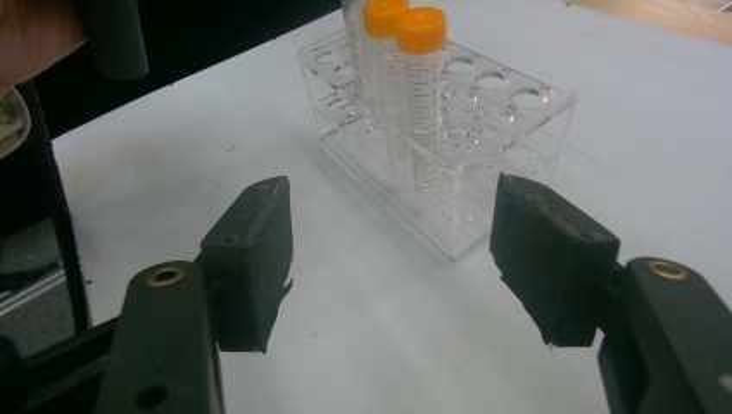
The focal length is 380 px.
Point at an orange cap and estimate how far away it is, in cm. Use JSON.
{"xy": [423, 21], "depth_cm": 14.8}
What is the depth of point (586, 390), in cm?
16.5
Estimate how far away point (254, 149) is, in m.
0.306
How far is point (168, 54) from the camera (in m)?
0.646
